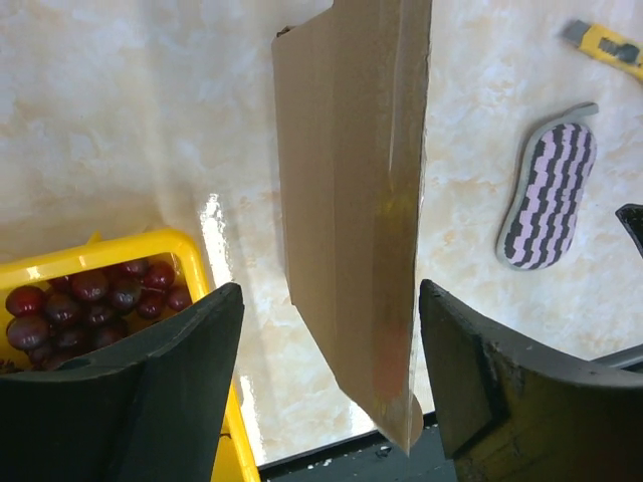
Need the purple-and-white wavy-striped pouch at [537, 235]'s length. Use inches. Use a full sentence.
Along its longest axis, the purple-and-white wavy-striped pouch at [537, 235] measures 6.2 in.
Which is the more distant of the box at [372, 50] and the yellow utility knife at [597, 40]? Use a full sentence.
Depth comparison of the box at [372, 50] and the yellow utility knife at [597, 40]: the farther is the yellow utility knife.
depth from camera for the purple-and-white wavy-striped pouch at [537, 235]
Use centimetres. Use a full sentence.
The purple-and-white wavy-striped pouch at [537, 235] sits 37.8 cm from the camera.
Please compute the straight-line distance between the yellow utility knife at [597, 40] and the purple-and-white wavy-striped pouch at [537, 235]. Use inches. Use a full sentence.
Going straight from the yellow utility knife at [597, 40] to the purple-and-white wavy-striped pouch at [537, 235] covers 7.0 in.
